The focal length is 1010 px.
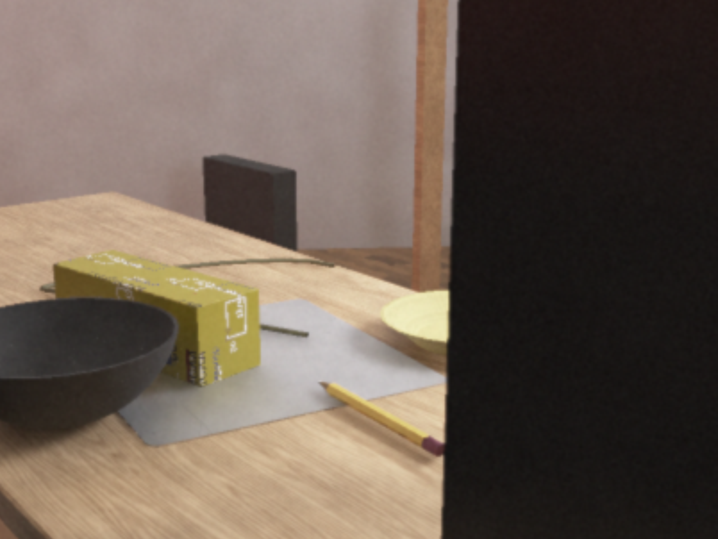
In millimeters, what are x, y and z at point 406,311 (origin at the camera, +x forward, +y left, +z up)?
(938, -43, -39)

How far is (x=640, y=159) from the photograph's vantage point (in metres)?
0.349

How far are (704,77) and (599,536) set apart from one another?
0.174 meters

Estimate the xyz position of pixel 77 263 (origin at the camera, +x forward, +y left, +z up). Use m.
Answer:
(0.897, 0.254, 0.006)

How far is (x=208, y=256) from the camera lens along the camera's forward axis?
119.3cm

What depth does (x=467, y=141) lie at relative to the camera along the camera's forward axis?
15.19 inches

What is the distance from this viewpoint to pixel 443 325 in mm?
934

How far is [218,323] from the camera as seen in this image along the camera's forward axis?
79.3 centimetres

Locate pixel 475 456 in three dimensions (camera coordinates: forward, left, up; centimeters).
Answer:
(41.5, -4.8, -7.7)

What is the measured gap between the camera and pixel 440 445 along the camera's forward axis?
67.3cm

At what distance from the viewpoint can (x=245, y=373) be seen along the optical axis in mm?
820

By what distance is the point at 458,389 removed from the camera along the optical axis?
41.3 centimetres

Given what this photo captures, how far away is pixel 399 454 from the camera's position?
2.244ft
